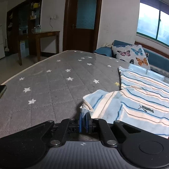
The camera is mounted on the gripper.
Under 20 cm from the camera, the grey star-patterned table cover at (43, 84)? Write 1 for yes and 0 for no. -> 0
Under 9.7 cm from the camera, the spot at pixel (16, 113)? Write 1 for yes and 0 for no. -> 0
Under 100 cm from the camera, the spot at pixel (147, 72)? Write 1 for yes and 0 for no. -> 1
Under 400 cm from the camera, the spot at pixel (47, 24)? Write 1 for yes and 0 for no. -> 1
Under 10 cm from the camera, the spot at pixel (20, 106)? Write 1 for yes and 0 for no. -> 0
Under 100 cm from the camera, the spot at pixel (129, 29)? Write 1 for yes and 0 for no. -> 0
